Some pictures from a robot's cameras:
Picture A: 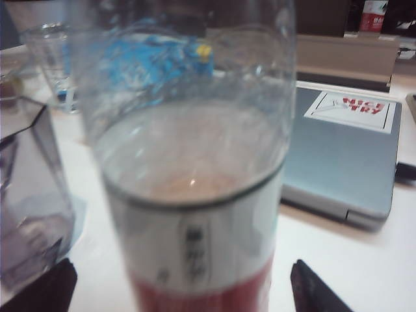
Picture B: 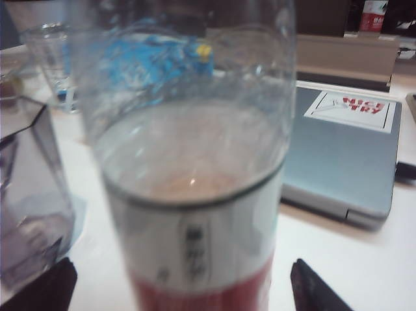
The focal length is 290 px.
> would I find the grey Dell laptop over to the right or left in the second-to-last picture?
right
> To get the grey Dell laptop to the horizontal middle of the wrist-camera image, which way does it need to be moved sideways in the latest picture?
left
